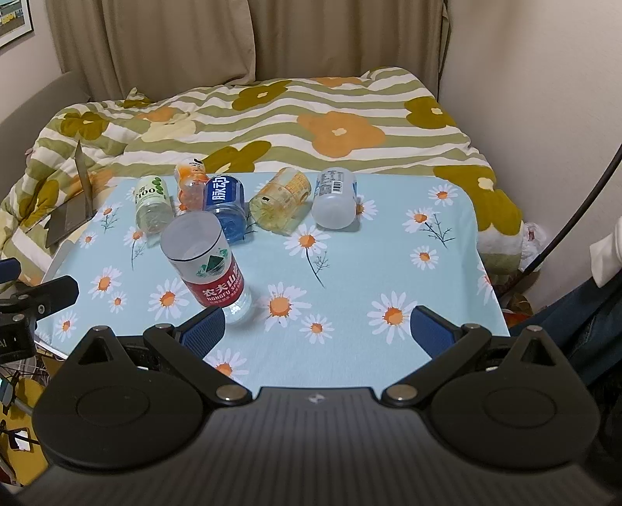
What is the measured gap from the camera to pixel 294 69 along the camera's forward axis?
4.434ft

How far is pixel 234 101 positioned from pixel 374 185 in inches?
38.36

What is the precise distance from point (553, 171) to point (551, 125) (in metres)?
0.136

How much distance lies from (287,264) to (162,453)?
1.100 feet

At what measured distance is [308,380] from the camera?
273 millimetres

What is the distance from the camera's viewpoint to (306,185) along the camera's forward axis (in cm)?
41.0

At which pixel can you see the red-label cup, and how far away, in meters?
(206, 269), 0.243 meters

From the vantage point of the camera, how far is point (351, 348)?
0.966 ft

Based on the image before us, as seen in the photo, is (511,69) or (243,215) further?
(511,69)

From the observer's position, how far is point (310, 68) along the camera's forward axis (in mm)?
1348

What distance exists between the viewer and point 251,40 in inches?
42.96

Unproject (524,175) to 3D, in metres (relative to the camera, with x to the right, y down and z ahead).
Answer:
(0.673, -0.204, 0.732)

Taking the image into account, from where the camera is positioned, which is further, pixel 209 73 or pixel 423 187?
pixel 209 73

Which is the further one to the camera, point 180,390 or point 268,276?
point 268,276

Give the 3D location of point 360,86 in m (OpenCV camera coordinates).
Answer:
(0.213, -0.691, 1.181)

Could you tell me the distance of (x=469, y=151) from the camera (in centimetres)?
77.9

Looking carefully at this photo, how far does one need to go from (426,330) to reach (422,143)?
84.5 centimetres

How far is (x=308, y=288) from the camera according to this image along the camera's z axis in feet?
1.138
